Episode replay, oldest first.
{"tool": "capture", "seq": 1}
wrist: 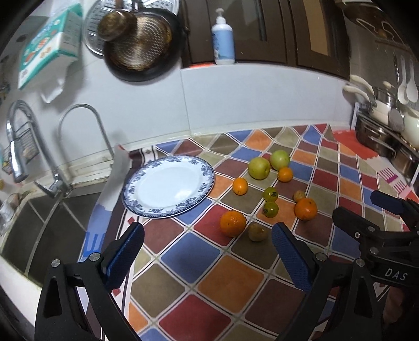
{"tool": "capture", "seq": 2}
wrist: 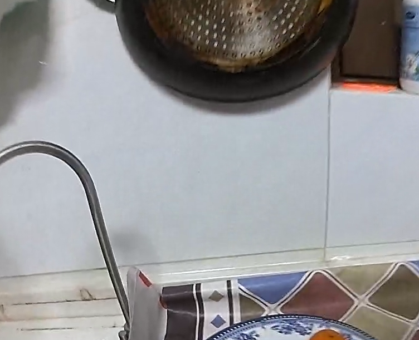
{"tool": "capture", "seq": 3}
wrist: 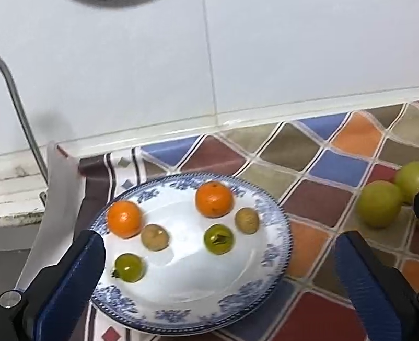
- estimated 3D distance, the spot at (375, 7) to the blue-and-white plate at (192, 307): 44.9 centimeters.
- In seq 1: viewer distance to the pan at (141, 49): 27.3 centimeters.
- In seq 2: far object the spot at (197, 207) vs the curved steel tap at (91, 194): The spot at (197, 207).
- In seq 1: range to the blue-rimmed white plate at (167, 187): 35.9 centimeters.
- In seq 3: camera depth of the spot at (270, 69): 41.3 centimeters.
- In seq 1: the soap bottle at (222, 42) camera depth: 32.4 centimeters.
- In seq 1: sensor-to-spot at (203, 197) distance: 30.6 centimeters.
